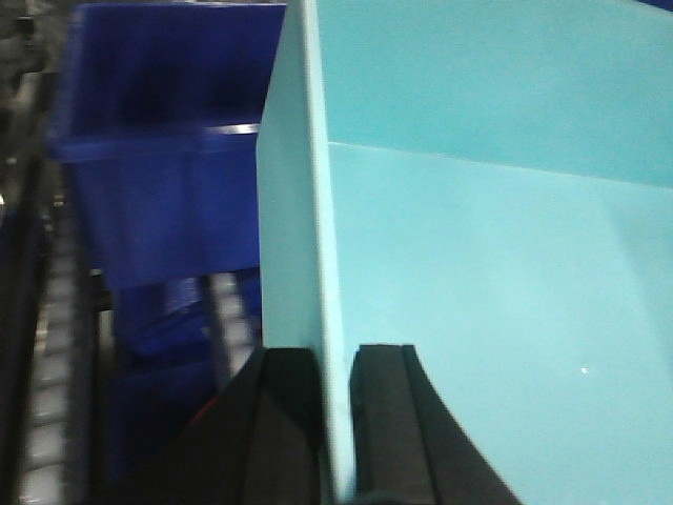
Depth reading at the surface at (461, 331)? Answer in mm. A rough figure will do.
The camera is separated from the surface at (461, 331) by 212 millimeters.
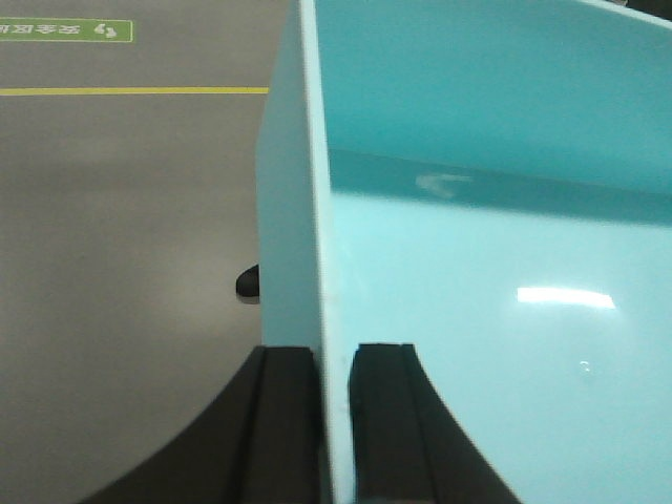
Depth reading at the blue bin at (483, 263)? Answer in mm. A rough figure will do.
The camera is separated from the blue bin at (483, 263) by 220 millimeters.
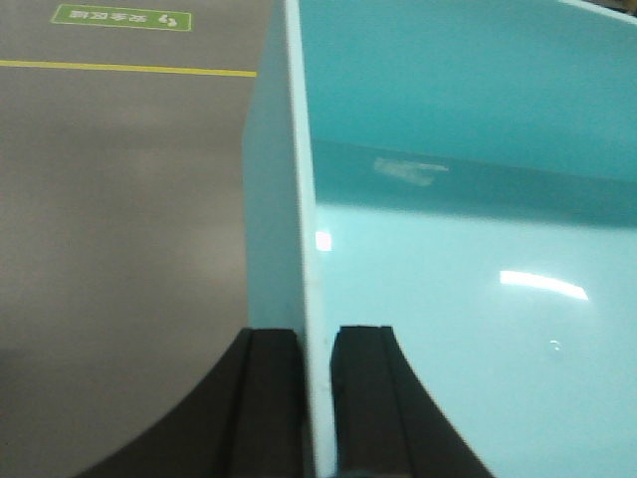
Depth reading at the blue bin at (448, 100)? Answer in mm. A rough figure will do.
The camera is separated from the blue bin at (448, 100) by 207 millimeters.
